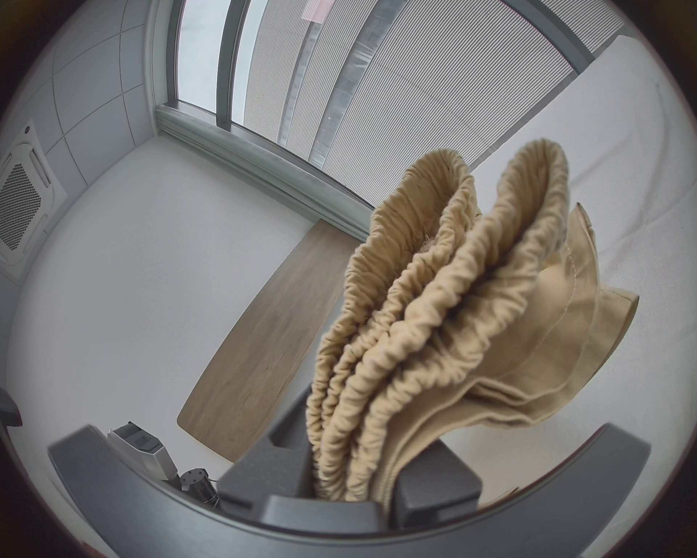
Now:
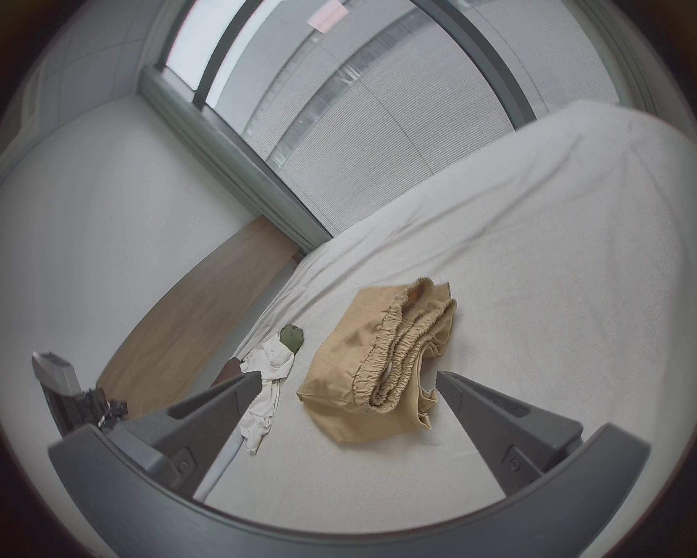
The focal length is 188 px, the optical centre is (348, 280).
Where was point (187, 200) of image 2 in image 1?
[240, 221]
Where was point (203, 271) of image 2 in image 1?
[272, 290]
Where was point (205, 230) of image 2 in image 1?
[266, 247]
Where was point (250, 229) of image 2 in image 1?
[311, 237]
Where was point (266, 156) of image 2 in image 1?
[306, 160]
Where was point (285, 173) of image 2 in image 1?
[335, 169]
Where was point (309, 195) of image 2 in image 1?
[367, 188]
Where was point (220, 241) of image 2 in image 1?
[283, 255]
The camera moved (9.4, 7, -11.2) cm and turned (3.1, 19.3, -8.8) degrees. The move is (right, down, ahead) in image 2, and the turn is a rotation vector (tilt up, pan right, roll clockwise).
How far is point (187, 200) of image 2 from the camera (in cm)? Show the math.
In image 1: (240, 221)
Lens distortion: too large to triangulate
Depth ≈ 98.1 cm
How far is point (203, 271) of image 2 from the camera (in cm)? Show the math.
In image 1: (272, 290)
Lens distortion: too large to triangulate
Depth ≈ 90.8 cm
